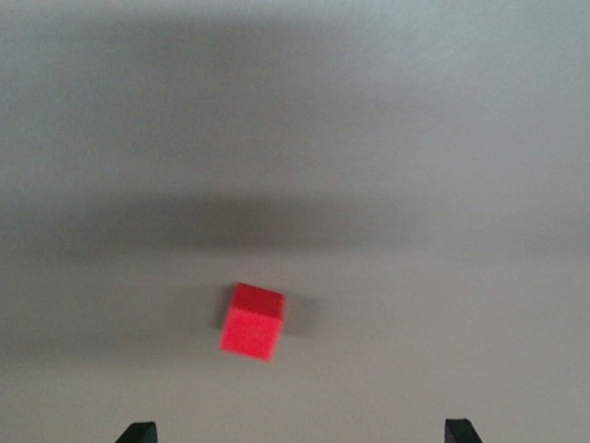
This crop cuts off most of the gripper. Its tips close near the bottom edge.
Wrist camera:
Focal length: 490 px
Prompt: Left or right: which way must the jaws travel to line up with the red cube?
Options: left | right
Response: left

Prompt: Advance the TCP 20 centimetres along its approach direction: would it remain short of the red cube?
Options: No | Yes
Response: No

